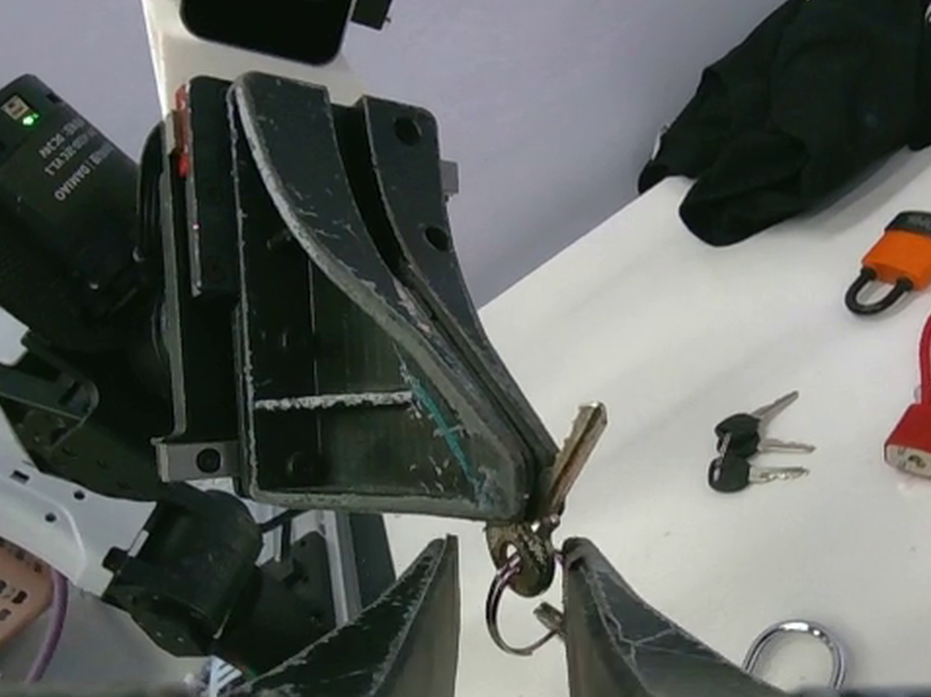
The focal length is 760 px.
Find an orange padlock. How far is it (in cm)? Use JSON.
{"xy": [922, 243], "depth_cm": 44.2}
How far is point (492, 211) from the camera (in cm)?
71.6
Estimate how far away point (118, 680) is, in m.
0.628
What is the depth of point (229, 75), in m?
0.192
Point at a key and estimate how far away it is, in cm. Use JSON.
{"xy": [730, 473], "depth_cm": 42.6}
